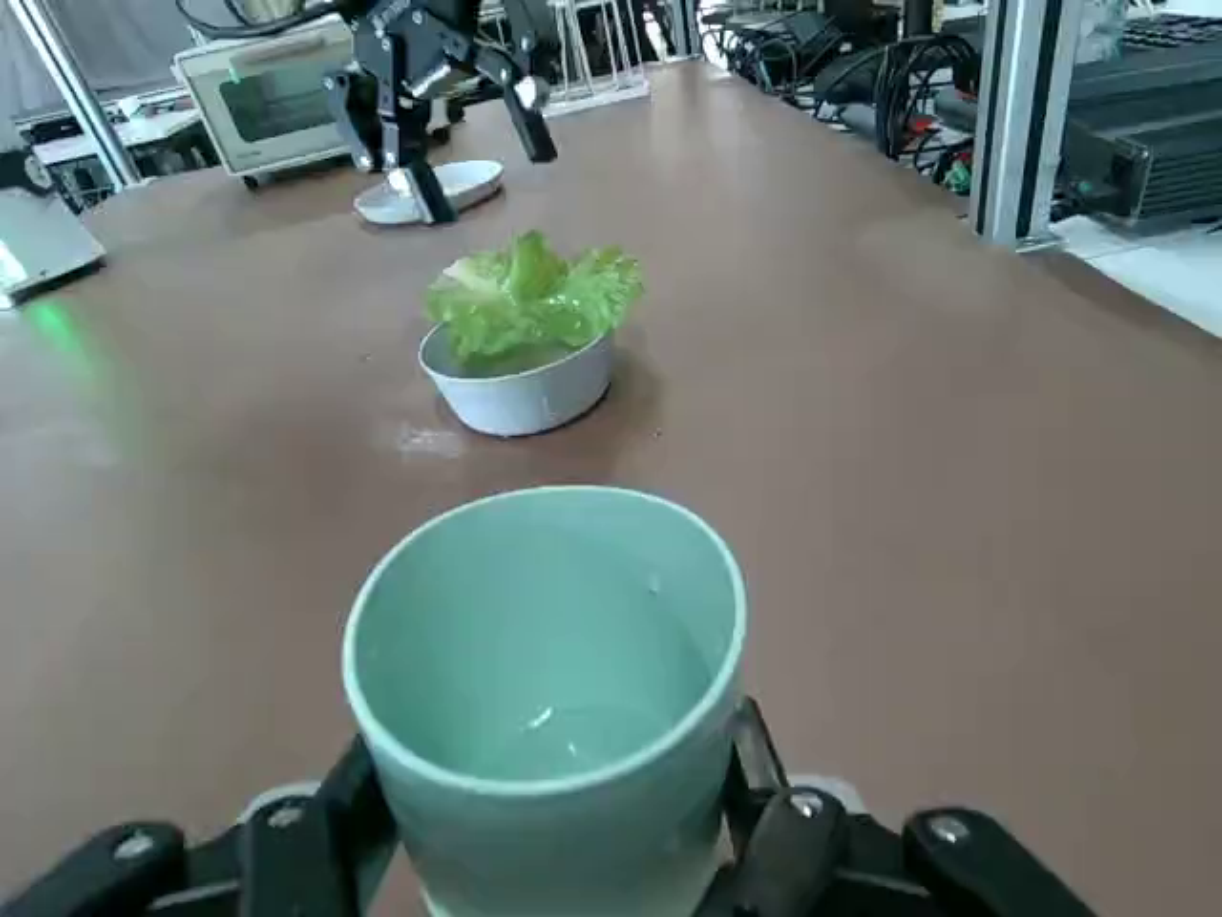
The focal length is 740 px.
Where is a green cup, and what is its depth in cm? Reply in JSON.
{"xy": [545, 640], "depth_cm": 15.8}
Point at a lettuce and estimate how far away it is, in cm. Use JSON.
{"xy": [510, 300], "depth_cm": 46.4}
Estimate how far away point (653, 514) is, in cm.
13.5
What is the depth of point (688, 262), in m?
0.604
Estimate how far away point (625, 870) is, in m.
0.109
